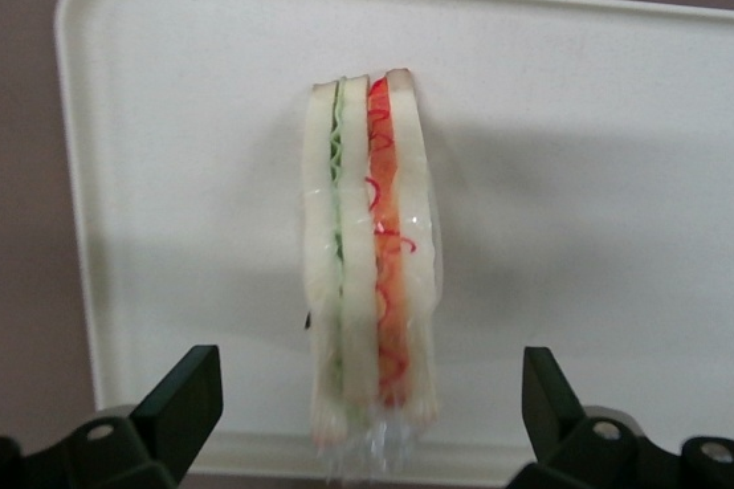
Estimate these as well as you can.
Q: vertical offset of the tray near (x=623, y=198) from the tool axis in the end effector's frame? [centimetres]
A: It's 3.2 cm up.
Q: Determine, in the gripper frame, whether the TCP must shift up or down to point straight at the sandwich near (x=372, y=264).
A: Go up.
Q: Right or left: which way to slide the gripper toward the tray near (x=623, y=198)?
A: The tray near (x=623, y=198)? right.
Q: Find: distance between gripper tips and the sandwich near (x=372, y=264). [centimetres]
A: approx 3.2 cm
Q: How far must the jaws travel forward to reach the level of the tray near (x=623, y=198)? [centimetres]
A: 9.9 cm from the fingertips.
